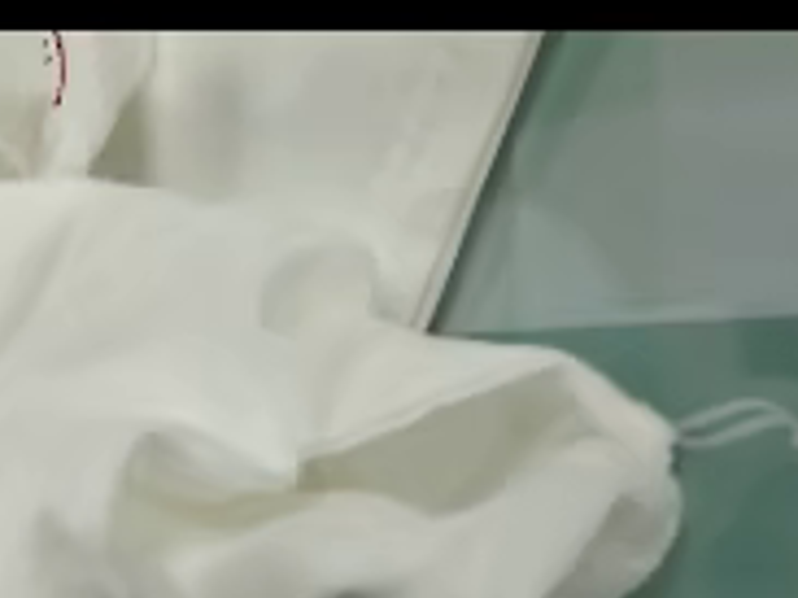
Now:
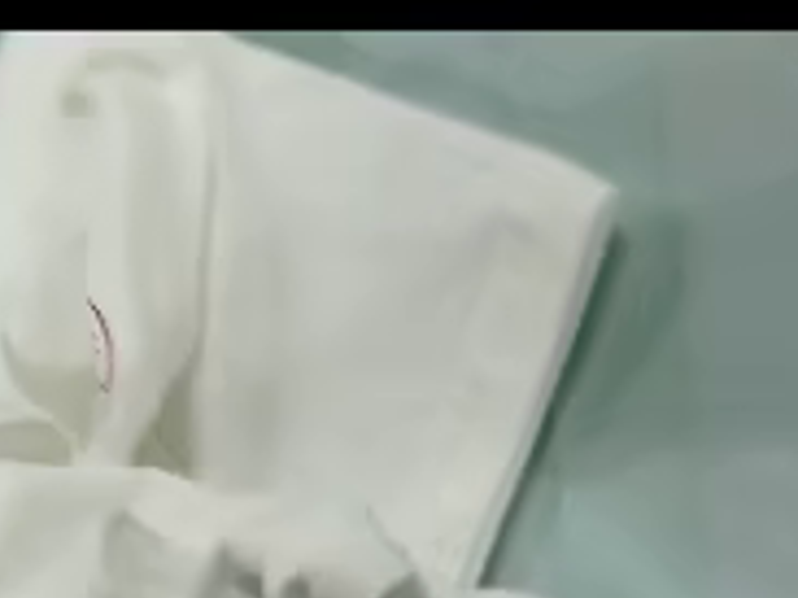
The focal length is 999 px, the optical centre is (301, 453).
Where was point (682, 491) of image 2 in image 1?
[623, 183]
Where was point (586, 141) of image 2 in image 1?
out of view
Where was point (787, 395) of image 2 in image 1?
[729, 69]
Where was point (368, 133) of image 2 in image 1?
out of view
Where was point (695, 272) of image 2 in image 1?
out of view
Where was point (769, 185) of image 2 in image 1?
out of view
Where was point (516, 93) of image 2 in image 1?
out of view
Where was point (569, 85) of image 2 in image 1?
out of view
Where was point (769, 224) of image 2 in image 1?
out of view
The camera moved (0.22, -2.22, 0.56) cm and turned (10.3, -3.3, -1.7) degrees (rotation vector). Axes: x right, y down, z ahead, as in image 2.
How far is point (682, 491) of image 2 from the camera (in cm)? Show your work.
Match in image 1: (623, 183)
Lens distortion: small
With the camera's turn undone = (623, 183) rotated by (-10.3, 3.3, 1.7) degrees = (682, 376)
Shift in y = 376 - 491 = -115 px
Pixels from centre = 376 - 453 = -77 px
Depth = (focal length * move down - pixels from centre * move ahead) / shift = (999 * (-2.22) - (-77) * 0.56) / (-115) = (-2217.78 - (-43.12)) / (-115) = -2174.66 / (-115) = 18.9 cm
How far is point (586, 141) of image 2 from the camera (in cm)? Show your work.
Match in image 1: out of view, so can't triangulate
Estimated depth: about 19.0 cm
